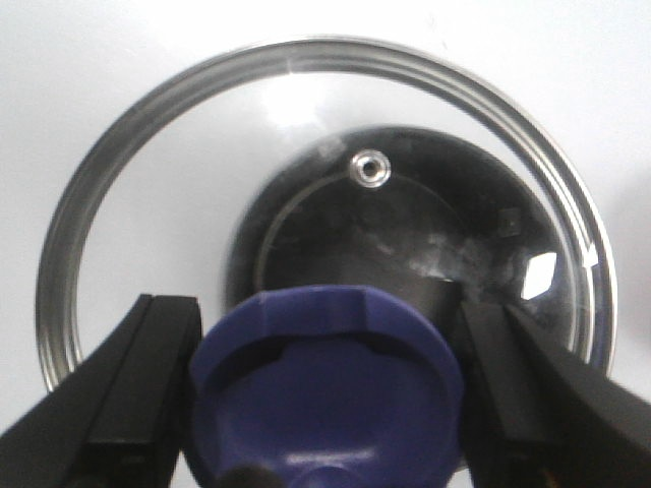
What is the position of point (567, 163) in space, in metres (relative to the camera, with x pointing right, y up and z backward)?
(0.081, 0.020, -0.169)

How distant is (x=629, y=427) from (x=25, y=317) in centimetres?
33.5

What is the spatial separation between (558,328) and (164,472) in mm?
159

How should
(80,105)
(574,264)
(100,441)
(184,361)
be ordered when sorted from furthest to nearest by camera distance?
(80,105), (574,264), (184,361), (100,441)

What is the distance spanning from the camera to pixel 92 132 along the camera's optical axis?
0.32 meters

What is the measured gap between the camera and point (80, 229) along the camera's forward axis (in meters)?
0.16

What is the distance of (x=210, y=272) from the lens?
1.046 feet

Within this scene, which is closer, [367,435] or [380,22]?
[367,435]

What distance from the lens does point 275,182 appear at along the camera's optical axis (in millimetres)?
249

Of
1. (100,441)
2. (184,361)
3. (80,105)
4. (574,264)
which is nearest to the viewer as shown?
(100,441)

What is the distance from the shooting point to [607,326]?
0.554 feet

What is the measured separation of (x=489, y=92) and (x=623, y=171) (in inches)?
8.48

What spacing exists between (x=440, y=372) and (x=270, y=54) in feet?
0.38

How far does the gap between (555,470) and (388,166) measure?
0.628 ft

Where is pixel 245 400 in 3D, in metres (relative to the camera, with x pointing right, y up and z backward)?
(-0.015, -0.034, -0.095)

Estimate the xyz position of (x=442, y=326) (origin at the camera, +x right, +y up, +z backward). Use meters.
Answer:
(0.062, -0.056, -0.265)

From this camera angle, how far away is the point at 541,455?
0.08m

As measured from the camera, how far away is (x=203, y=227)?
31.8 cm

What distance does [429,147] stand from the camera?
0.820 feet

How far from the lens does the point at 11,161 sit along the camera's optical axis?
1.026ft

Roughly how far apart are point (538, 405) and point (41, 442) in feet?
0.25

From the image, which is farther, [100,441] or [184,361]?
[184,361]

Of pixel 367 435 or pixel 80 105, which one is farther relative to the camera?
pixel 80 105
